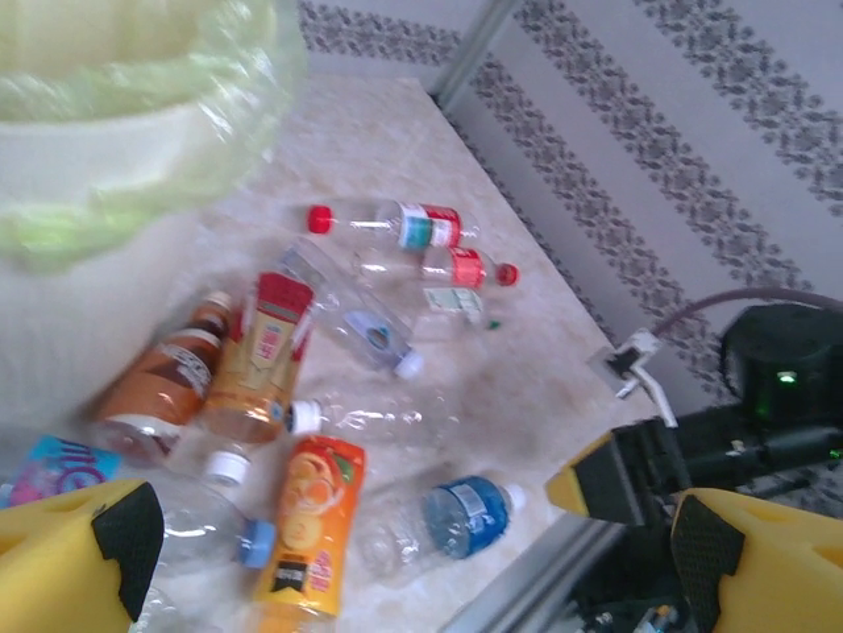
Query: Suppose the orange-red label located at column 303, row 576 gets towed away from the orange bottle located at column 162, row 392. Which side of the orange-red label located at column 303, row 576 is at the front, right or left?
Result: right
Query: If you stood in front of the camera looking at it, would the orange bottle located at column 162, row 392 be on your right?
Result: yes
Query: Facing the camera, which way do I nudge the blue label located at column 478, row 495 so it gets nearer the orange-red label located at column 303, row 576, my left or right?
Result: right
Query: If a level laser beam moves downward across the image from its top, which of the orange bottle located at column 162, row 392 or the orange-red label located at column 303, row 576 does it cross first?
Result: the orange bottle
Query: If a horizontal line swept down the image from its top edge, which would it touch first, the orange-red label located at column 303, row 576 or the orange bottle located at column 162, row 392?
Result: the orange bottle
